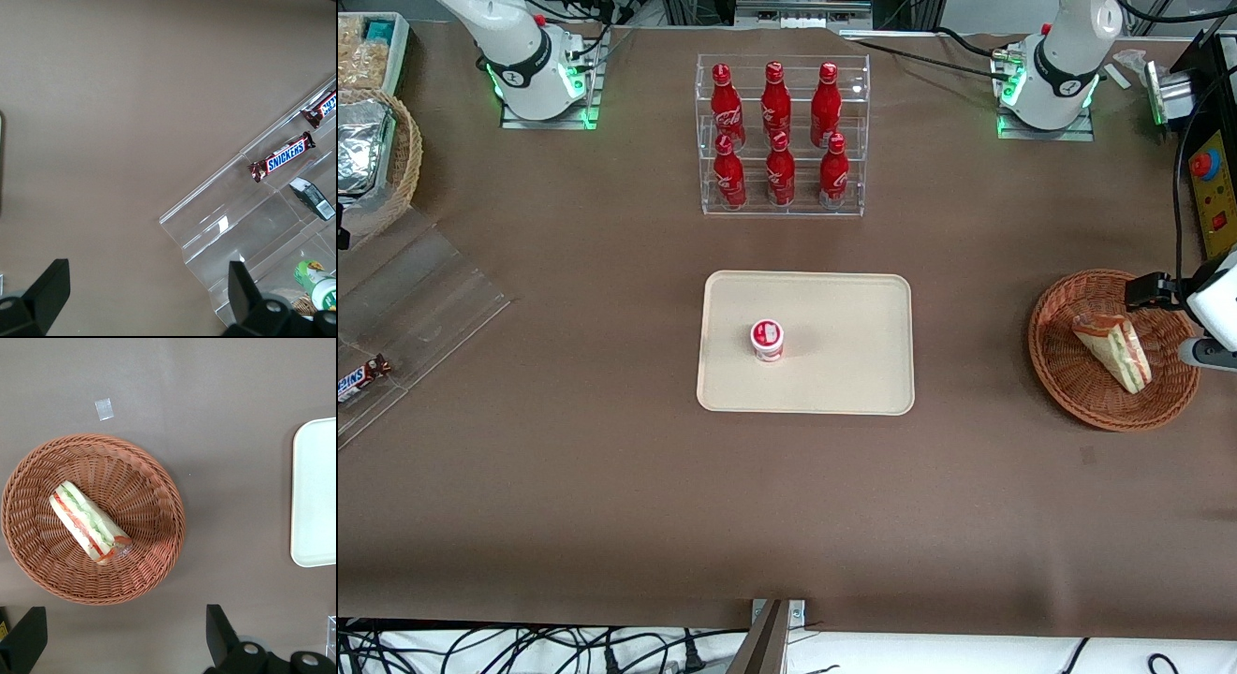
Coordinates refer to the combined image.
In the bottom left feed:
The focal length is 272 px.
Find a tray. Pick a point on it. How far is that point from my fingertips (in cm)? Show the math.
Where the fingertips would meet: pixel (124, 596), depth ≈ 16.3 cm
Tray: pixel (332, 492), depth ≈ 46.8 cm
Ahead = object depth − fingertip depth = 46.8 − 16.3 = 30.5 cm
Right of the fingertips ≈ 33.7 cm
Down from the fingertips ≈ -8.3 cm
Straight-line distance = √(ahead² + right² + down²) = √(30.5² + 33.7² + (-8.3)²) = 46.2 cm
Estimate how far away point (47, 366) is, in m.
0.42
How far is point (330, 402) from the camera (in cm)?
43.0
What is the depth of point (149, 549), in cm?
49.2
